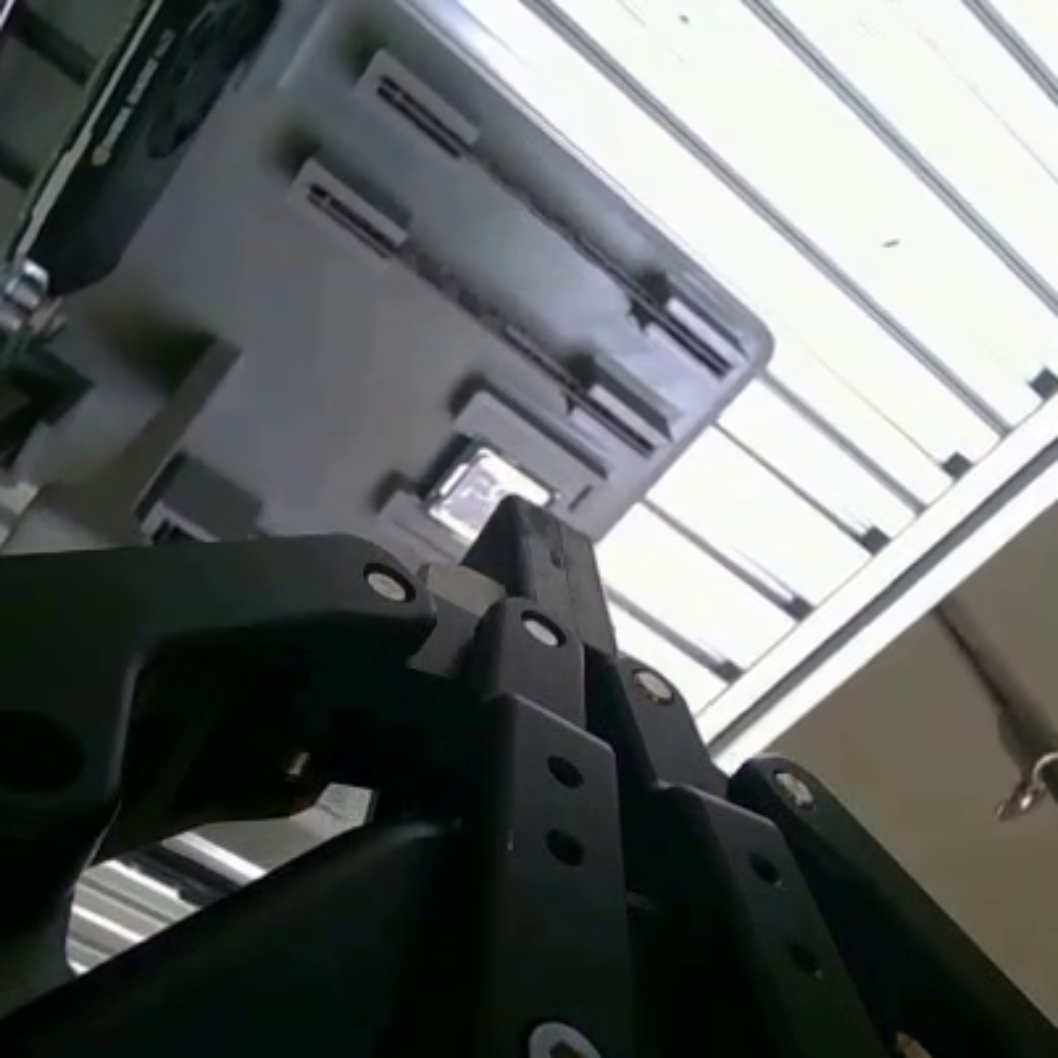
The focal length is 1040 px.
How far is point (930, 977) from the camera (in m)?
0.09
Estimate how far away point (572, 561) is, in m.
0.14
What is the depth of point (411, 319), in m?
0.34
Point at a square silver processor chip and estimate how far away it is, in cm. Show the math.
Position in the image: (480, 480)
Opposite edges: (458, 538), (515, 466)
Size in pixels = √((515 − 458)² + (538 − 466)²) = 92 px
True size ≈ 3.4 cm
Depth = focal length × true size ÷ size in pixels = 1040 × 3.4 ÷ 92 = 38.4 cm
